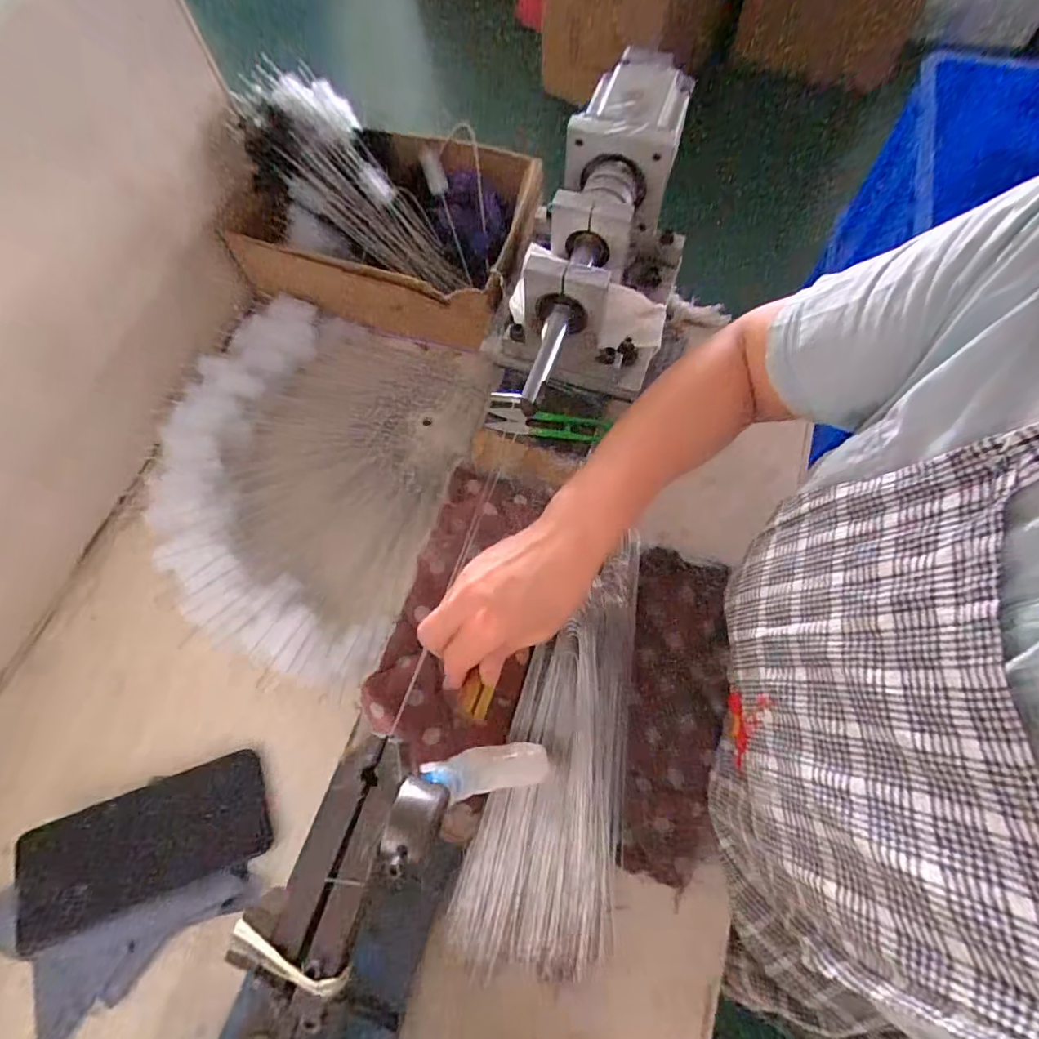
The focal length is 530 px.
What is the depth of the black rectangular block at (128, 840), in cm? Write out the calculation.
Endpoints: (15, 899), (267, 795)
Real span: about 19.7 cm
Span in pixels = sqrt((267 - 15)^2 + (899 - 795)^2) = 273 px
Depth = focal length * real span / span in pixels = 530 * 19.7 / 273 = 38.2 cm
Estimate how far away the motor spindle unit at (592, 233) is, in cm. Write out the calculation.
Endpoints: (649, 49), (570, 386)
Real span: about 28.8 cm
Span in pixels = sqrt((649 - 570)^2 + (386 - 49)^2) = 346 px
Depth = focal length * real span / span in pixels = 530 * 28.8 / 346 = 44.1 cm
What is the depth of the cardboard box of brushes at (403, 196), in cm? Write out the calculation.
Endpoints: (233, 107), (537, 208)
Real span: about 31.6 cm
Span in pixels = sqrt((537 - 233)^2 + (208 - 107)^2) = 320 px
Depth = focal length * real span / span in pixels = 530 * 31.6 / 320 = 52.3 cm
